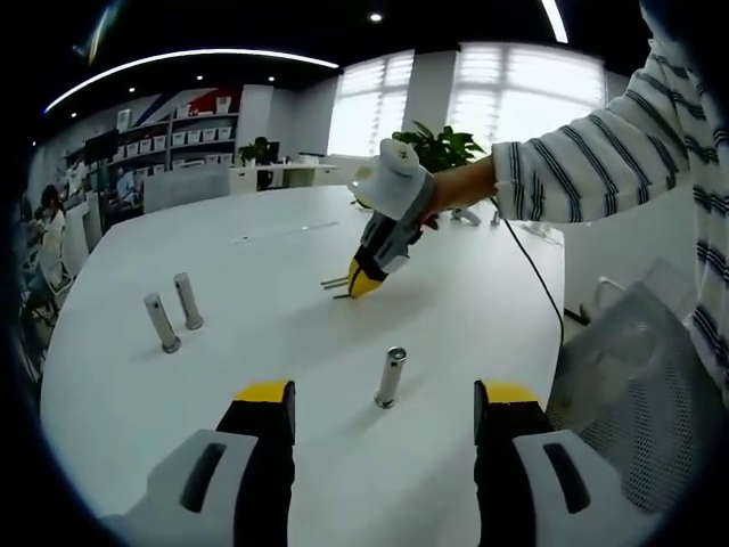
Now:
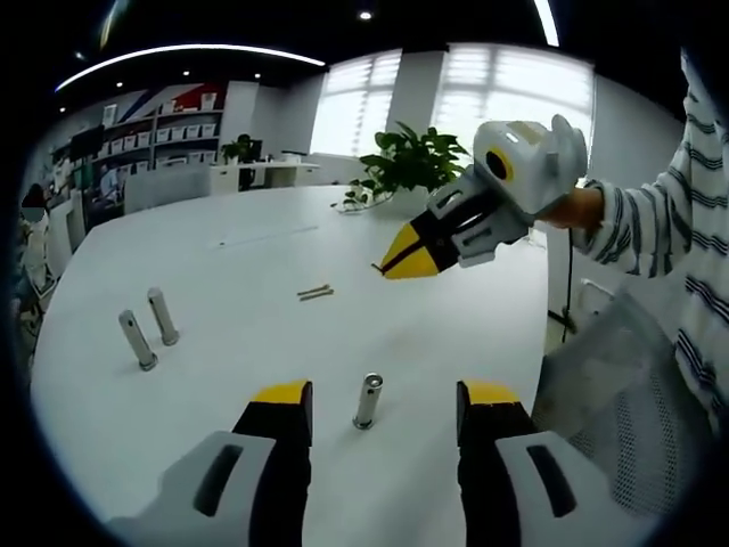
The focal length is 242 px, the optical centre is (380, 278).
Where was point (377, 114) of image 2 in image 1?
[393, 115]
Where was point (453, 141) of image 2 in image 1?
[469, 140]
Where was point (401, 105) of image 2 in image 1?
[416, 105]
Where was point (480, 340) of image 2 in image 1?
[498, 329]
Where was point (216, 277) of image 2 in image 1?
[239, 268]
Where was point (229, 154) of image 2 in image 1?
[246, 156]
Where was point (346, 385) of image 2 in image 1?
[364, 371]
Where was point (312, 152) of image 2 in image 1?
[330, 153]
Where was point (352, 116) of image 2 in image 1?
[368, 118]
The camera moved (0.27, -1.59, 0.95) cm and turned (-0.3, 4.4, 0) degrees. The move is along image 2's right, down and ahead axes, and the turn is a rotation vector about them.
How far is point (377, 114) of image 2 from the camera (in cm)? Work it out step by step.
Match in image 1: (393, 115)
Lens distortion: too large to triangulate
Depth ≈ 272.0 cm
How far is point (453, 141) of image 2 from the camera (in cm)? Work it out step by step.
Match in image 1: (469, 140)
Lens distortion: too large to triangulate
Depth ≈ 72.6 cm
